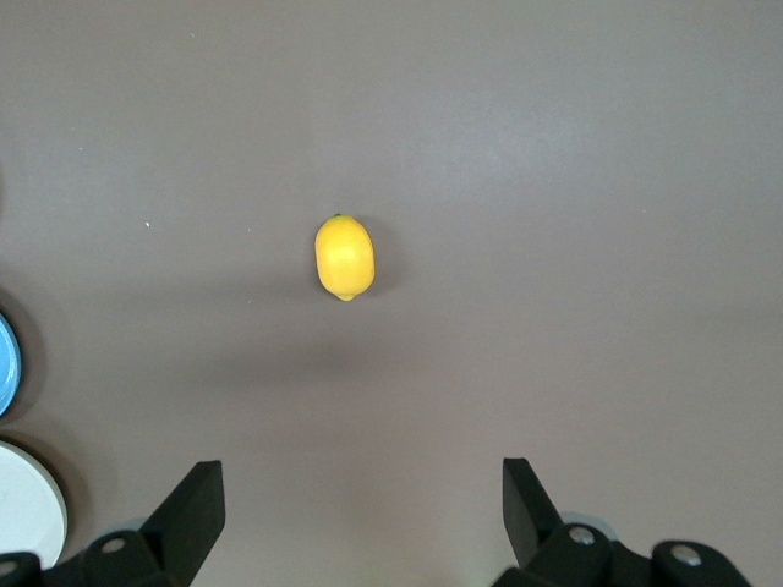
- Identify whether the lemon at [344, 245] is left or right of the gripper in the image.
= left
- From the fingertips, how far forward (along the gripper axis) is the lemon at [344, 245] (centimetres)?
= 32.7
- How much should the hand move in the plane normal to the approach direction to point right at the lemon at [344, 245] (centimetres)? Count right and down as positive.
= (-3.7, -7.3)
